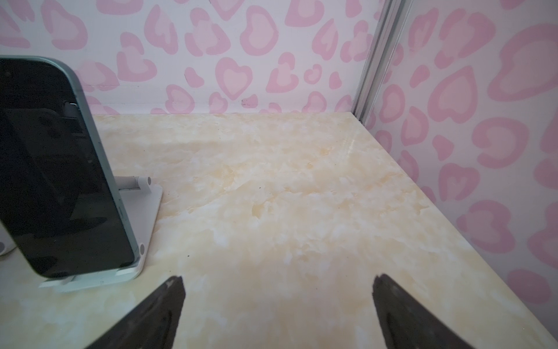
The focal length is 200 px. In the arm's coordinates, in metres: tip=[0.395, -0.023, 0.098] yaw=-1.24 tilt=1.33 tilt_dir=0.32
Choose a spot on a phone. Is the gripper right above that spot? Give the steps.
Phone: at (62, 212)
Spot straight below the gripper: (271, 338)
Error right in the picture ≈ -0.154 m
Error up in the picture ≈ 0.049 m
Picture right, in the arm's axes = (cos(yaw), sin(yaw)) = (cos(-1.24), sin(-1.24)) = (0.325, -0.946)
Picture up, in the arm's axes = (-sin(yaw), cos(yaw)) = (0.946, 0.325)
Move = error right · picture right + error up · picture up = -0.154 · (0.325, -0.946) + 0.049 · (0.946, 0.325) = (-0.004, 0.162) m
Target = tip + move = (0.395, -0.023) + (-0.004, 0.162) = (0.391, 0.139) m
Distance to move = √((-0.004)² + 0.162²) = 0.162 m
Lined up (within 0.02 m)? 0.162 ≥ 0.02, so no
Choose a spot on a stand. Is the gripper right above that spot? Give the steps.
Stand: at (142, 198)
Spot straight below the gripper: (271, 338)
Error right in the picture ≈ -0.155 m
Error up in the picture ≈ 0.117 m
Picture right, in the arm's axes = (cos(yaw), sin(yaw)) = (cos(-1.24), sin(-1.24)) = (0.325, -0.946)
Picture up, in the arm's axes = (-sin(yaw), cos(yaw)) = (0.946, 0.325)
Move = error right · picture right + error up · picture up = -0.155 · (0.325, -0.946) + 0.117 · (0.946, 0.325) = (0.060, 0.185) m
Target = tip + move = (0.395, -0.023) + (0.060, 0.185) = (0.455, 0.162) m
Distance to move = √(0.060² + 0.185²) = 0.194 m
Lined up (within 0.02 m)? 0.194 ≥ 0.02, so no
